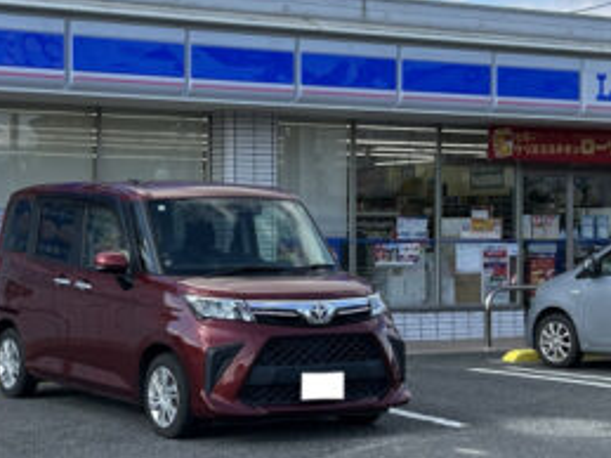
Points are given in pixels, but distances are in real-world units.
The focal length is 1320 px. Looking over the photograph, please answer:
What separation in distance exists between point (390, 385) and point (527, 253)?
9433 mm

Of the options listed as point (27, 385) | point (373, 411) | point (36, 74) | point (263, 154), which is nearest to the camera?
point (373, 411)

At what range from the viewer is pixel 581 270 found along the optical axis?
13.4 meters

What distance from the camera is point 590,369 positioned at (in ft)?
44.6

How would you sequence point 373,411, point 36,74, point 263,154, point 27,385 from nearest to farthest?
point 373,411
point 27,385
point 36,74
point 263,154

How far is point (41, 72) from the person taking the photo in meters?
13.3

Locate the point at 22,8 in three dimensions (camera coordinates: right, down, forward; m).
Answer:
(-2.85, -2.22, 13.17)

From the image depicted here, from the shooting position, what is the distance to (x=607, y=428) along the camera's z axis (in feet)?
30.8

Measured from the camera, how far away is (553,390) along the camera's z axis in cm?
1155

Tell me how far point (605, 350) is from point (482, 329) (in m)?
4.28

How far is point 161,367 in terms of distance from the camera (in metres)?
8.68

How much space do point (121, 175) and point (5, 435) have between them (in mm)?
6729

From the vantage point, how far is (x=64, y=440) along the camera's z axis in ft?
28.0

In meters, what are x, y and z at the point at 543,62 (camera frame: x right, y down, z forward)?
(2.94, -2.06, 16.61)

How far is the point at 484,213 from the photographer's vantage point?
1762cm

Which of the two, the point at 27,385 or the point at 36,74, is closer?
the point at 27,385

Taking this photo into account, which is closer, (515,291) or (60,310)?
(60,310)

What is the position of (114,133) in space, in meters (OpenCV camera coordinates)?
(-2.20, -1.10, 15.10)

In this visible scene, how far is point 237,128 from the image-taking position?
15.5m

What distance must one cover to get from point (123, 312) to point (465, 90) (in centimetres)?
799

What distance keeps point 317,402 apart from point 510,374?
4759mm

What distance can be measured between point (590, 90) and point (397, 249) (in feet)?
10.4

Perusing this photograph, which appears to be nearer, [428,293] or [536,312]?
[536,312]
